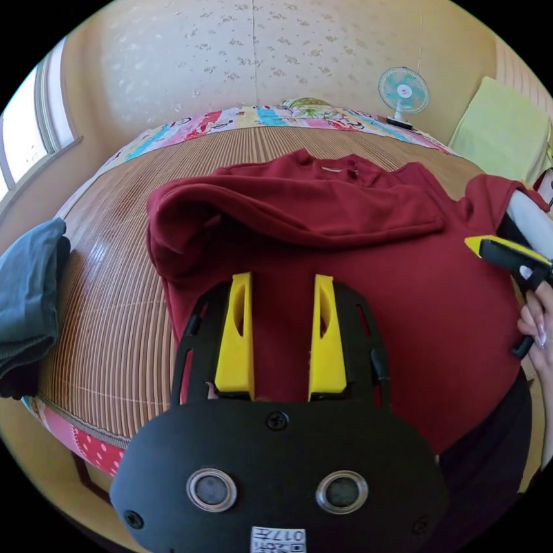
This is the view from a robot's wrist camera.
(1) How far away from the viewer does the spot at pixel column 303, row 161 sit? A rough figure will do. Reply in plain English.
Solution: That's 32 centimetres.
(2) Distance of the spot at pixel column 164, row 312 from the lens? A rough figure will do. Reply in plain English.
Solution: The spot at pixel column 164, row 312 sits about 18 centimetres away.
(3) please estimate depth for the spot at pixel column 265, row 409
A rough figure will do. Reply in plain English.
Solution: Estimated at 5 centimetres.
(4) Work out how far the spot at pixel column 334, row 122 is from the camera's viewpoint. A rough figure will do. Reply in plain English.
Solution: Its depth is about 73 centimetres.
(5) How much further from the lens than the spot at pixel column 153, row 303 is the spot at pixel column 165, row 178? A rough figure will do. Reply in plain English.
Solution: Depth difference is 19 centimetres.
